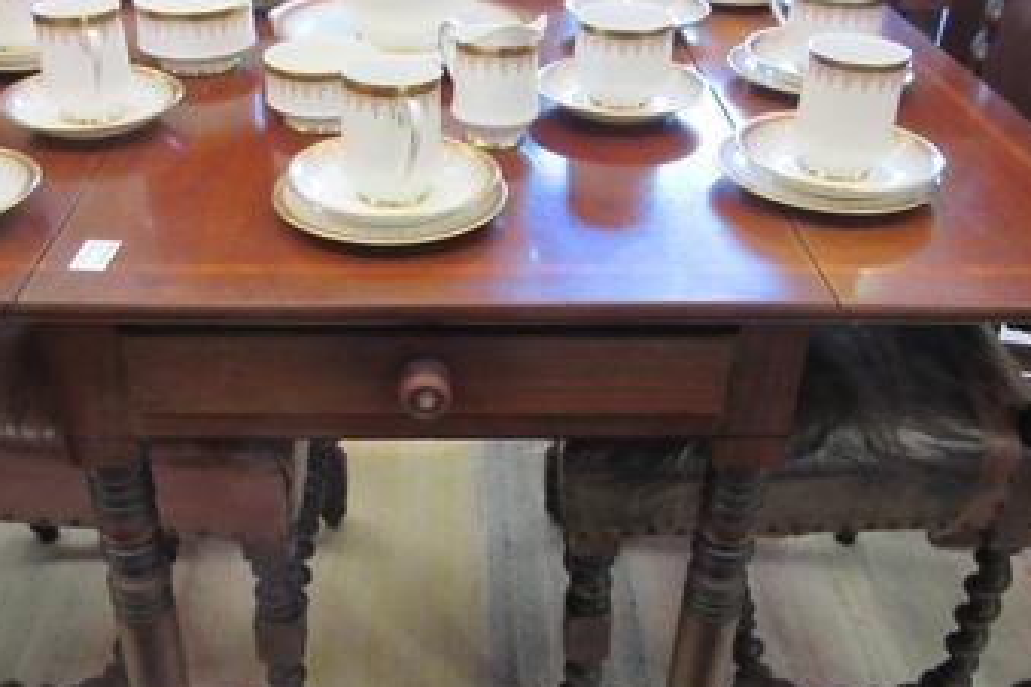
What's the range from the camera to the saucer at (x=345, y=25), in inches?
~46.8 inches
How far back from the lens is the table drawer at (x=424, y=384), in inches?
~35.2 inches
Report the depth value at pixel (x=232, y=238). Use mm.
~926 millimeters
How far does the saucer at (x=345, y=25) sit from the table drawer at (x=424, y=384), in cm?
~40.4 centimeters
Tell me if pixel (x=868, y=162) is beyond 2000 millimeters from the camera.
No
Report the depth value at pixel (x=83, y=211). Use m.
~0.957 meters
